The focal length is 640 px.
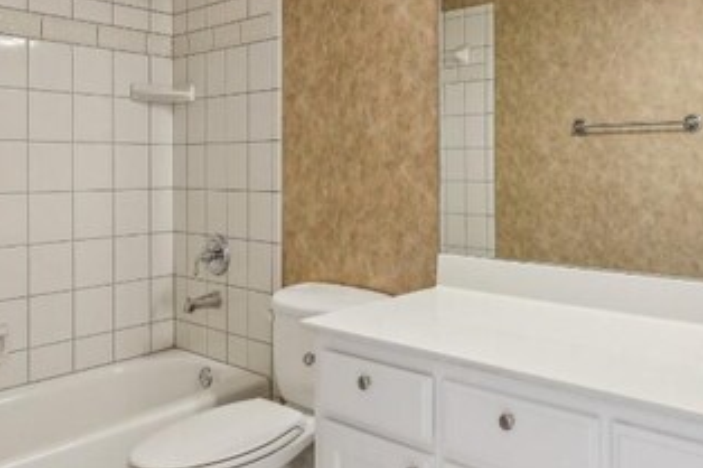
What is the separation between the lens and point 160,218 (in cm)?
304

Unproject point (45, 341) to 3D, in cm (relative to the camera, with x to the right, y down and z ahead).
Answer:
(-111, 38, 277)

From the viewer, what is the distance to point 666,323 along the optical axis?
1.42 m

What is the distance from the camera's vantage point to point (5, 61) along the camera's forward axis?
2.60 metres

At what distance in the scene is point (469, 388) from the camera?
4.21 feet

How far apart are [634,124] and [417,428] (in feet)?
2.88

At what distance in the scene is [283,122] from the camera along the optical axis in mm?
2477

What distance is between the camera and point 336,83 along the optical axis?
2235 mm

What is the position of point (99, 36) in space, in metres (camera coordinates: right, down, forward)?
(-0.99, -0.82, 2.80)

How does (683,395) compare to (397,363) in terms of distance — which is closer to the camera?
(683,395)

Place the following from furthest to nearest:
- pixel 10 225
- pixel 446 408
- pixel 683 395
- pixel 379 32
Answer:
pixel 10 225, pixel 379 32, pixel 446 408, pixel 683 395

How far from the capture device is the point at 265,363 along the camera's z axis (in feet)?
8.81

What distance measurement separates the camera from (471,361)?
1.25m

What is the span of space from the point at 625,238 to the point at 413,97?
2.64ft

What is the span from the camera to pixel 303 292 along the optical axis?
2.24m

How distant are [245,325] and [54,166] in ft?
3.12

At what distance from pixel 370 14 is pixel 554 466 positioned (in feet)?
4.97

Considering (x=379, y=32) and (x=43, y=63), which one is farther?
(x=43, y=63)

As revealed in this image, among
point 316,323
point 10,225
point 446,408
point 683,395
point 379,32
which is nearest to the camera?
point 683,395

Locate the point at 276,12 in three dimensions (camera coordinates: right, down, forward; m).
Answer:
(-0.27, -0.84, 2.45)

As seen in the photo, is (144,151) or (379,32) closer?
(379,32)

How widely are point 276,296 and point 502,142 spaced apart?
92cm

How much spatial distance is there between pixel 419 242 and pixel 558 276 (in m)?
0.49
